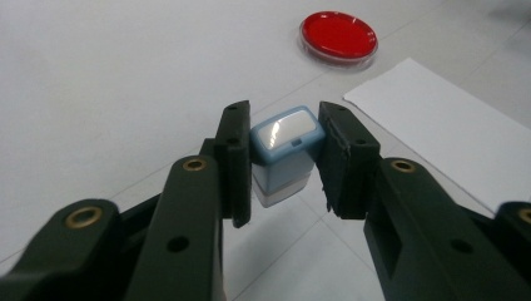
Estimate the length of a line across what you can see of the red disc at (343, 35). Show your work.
Real size ≈ 7.6 cm
Opposite edges: (301, 24), (376, 45)
Size in the image = √((376 - 301)² + (45 - 24)²) = 78 px
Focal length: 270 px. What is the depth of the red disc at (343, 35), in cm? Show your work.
Distance from the camera = focal length × real size / size in the image = 270 × 7.6 / 78 = 26.3 cm
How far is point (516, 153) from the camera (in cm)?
22.0
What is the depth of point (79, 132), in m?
0.188
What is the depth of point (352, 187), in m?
0.088
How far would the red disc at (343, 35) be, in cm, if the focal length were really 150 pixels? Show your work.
Distance from the camera = focal length × real size / size in the image = 150 × 7.6 / 78 = 14.6 cm
